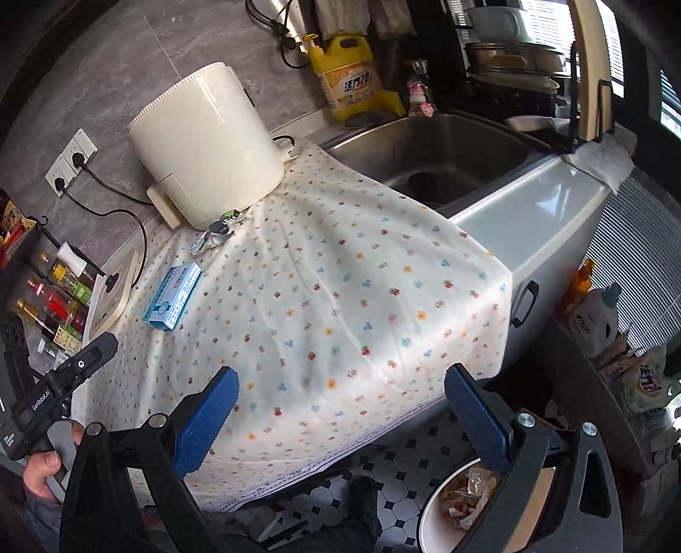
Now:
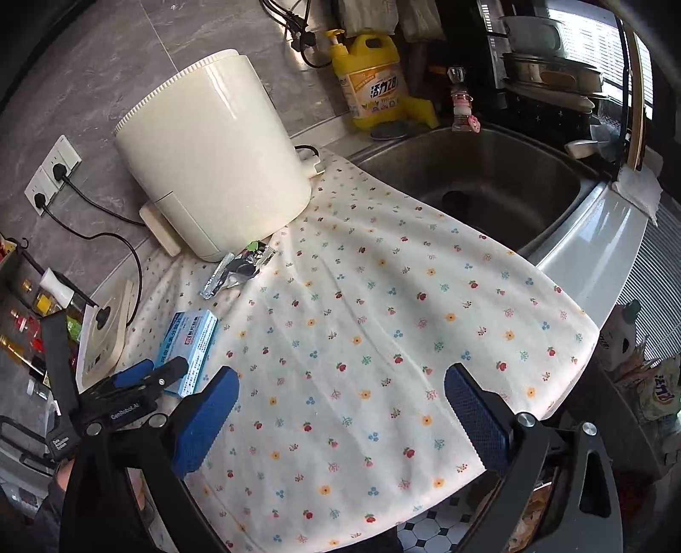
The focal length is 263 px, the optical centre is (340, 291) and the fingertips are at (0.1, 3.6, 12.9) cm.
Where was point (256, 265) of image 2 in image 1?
[230, 226]
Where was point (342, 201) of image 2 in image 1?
[305, 179]
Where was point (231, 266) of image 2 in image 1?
[212, 228]
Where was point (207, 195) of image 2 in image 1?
[199, 178]
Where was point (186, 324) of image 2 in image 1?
[177, 274]
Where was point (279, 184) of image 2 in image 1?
[257, 168]
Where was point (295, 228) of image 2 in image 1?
[267, 201]
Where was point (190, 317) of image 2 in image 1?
[180, 269]
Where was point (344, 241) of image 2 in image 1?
[298, 208]
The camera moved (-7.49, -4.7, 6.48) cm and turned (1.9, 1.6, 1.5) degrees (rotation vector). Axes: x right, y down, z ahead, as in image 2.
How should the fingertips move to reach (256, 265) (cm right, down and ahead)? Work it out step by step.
In image 1: (230, 226)
Lens distortion: too large to triangulate
Estimated depth ≈ 26.5 cm
Right of the camera ≈ -8.8 cm
Down from the camera ≈ -2.8 cm
Offset = (right, down, depth) - fingertips = (-8.8, -2.8, 26.5) - (0.1, 3.6, 12.9) = (-8.9, -6.4, 13.6) cm
Is that point where the fingertips would close? no
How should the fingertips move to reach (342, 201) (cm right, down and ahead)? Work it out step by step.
In image 1: (305, 179)
Lens distortion: too large to triangulate
Estimated depth ≈ 32.9 cm
Right of the camera ≈ 0.3 cm
Down from the camera ≈ -11.8 cm
Offset = (right, down, depth) - fingertips = (0.3, -11.8, 32.9) - (0.1, 3.6, 12.9) = (0.2, -15.4, 20.0) cm
Is that point where the fingertips would close? no
